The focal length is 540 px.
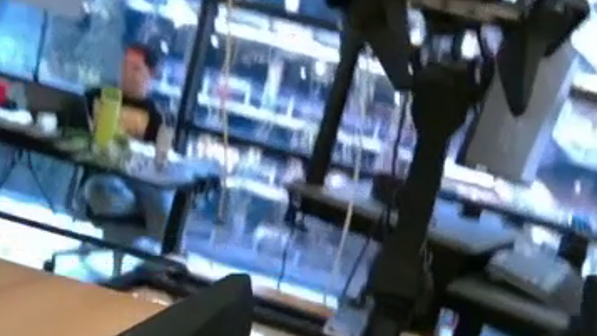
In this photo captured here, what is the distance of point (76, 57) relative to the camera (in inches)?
143.14

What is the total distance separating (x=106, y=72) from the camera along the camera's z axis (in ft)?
11.938

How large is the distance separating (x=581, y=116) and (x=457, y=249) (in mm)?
2699

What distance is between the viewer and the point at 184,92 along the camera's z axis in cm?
363.3

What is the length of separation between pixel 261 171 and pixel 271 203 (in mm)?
253

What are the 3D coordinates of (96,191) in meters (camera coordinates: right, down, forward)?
(-0.979, 0.120, 2.742)

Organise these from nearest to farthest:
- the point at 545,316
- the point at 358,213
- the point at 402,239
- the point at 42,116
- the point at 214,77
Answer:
the point at 402,239, the point at 545,316, the point at 358,213, the point at 42,116, the point at 214,77

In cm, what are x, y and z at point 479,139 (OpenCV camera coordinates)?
(35.4, -5.6, 103.9)

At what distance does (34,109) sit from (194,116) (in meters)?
1.114

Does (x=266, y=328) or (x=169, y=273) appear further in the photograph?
(x=169, y=273)

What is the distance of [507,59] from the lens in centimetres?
38.7

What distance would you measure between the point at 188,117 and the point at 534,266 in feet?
9.293

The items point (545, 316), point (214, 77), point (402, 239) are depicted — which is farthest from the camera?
point (214, 77)

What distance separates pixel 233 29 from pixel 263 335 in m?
3.102

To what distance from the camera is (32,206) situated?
3.598 m

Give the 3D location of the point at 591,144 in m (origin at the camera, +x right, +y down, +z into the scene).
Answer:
(1.831, -0.150, 3.238)

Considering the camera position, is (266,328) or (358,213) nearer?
(266,328)

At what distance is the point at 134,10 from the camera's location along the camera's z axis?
141.77 inches

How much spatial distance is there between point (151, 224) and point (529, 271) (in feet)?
6.966

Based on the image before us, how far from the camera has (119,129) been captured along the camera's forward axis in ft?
8.213

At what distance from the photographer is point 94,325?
32.6 centimetres

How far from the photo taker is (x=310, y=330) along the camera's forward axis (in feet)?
2.451

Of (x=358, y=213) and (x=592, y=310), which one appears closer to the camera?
(x=592, y=310)
